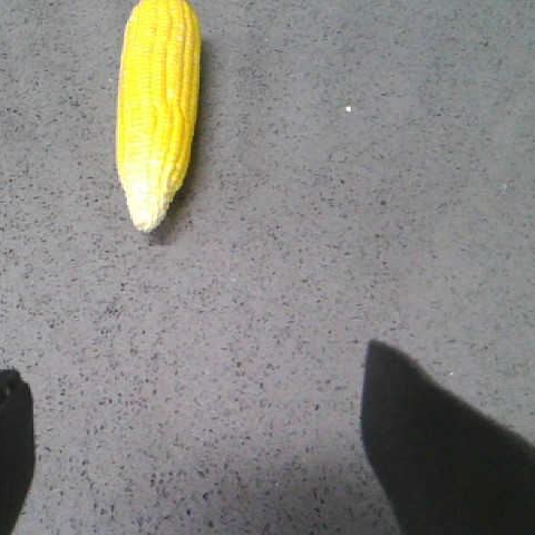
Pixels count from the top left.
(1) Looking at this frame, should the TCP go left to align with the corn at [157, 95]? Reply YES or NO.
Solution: YES.
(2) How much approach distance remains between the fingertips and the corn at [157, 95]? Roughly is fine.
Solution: Approximately 0.23 metres.
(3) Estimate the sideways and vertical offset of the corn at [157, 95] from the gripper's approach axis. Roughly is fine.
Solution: Left: 0.02 metres / up: 0.05 metres.
